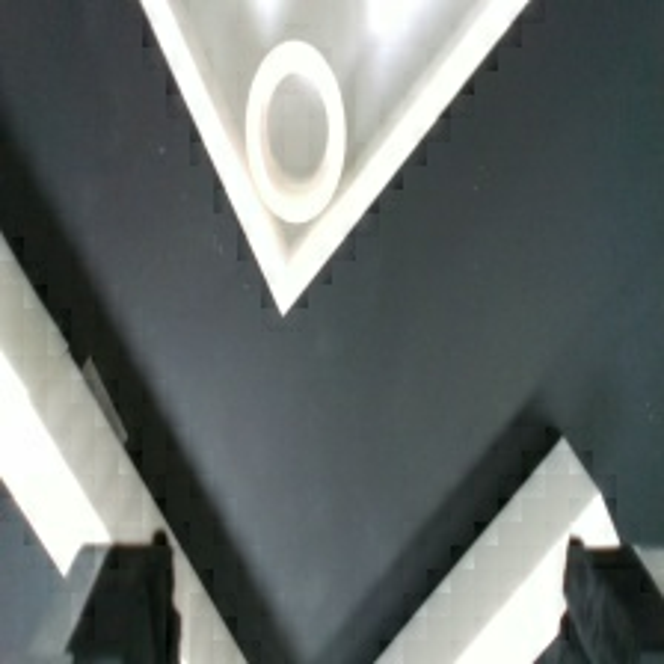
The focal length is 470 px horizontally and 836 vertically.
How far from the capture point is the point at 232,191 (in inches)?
6.15

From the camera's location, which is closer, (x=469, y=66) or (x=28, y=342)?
(x=469, y=66)

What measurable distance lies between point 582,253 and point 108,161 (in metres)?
0.19

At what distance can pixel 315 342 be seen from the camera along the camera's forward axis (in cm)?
19.4

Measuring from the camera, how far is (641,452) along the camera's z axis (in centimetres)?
20.8

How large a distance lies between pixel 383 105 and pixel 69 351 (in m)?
0.14

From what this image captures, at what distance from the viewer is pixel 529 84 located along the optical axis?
0.595 feet

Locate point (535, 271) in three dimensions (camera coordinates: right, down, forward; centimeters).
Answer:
(8.2, -1.3, 19.3)

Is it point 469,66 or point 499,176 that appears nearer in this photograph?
point 469,66

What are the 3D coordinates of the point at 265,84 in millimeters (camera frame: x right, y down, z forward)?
(-23, -44, 152)

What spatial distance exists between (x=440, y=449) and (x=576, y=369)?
61 mm

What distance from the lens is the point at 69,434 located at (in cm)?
17.6

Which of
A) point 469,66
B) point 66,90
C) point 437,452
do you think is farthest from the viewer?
point 437,452

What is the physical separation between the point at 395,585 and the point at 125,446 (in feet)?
0.40

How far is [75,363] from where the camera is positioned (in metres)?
0.19

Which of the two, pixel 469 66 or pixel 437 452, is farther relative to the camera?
pixel 437 452

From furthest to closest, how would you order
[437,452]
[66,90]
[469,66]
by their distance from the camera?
1. [437,452]
2. [66,90]
3. [469,66]

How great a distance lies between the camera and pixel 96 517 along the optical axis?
175 millimetres

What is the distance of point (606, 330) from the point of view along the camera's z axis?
0.653ft

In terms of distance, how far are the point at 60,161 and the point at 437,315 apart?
0.498ft

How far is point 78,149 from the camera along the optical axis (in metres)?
0.18

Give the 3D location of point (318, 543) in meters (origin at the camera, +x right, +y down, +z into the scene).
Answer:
(-0.008, 0.055, 0.209)

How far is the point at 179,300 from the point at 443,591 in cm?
13.3
